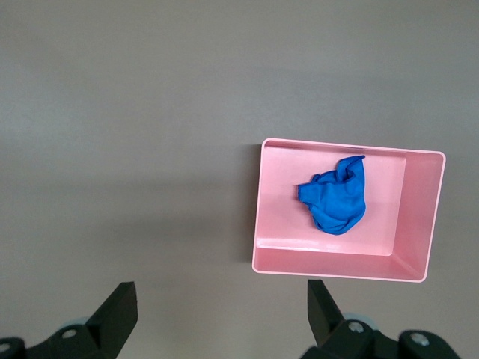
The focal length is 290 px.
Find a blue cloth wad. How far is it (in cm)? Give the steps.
Position in the image: (334, 196)
Opposite edges: (327, 171), (357, 222)
Apparent span = √((357 - 327)² + (222 - 171)²) = 59 px
Physical span ≈ 11.6 cm
Depth = focal length · physical span / apparent span = 290 · 11.6 / 59 = 57.0 cm
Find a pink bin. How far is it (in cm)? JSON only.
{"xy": [340, 262], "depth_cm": 58.4}
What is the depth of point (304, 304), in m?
0.641
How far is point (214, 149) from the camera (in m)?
0.595
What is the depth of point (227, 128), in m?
0.589
